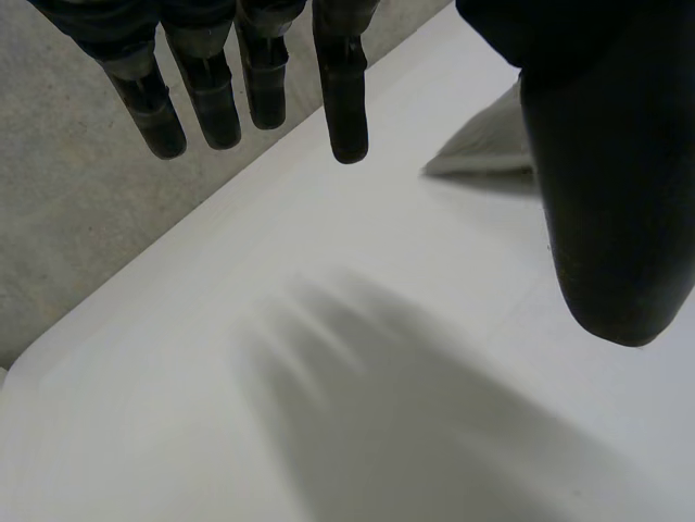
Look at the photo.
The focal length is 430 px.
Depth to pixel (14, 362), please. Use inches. About 22 inches.
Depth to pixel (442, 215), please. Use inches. About 13 inches.
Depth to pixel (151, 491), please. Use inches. About 11 inches.
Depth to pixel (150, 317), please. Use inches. About 18 inches.
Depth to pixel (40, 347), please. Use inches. About 21 inches.
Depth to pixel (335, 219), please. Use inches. About 16 inches.
